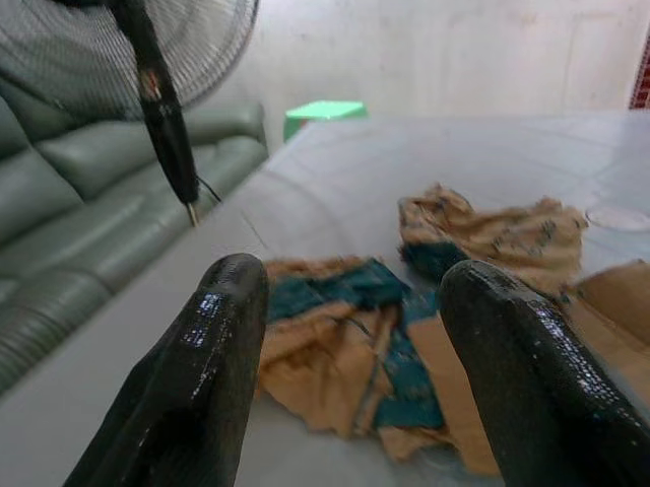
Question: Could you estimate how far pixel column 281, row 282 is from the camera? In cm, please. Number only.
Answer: 24.4

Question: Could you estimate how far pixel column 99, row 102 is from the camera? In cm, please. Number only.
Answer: 62.3

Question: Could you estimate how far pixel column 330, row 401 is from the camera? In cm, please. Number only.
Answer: 19.5

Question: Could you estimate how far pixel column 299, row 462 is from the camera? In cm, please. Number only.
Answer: 17.9

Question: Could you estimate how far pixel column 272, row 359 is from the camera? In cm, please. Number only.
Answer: 20.9

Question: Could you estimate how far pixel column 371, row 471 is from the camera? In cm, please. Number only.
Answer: 17.1

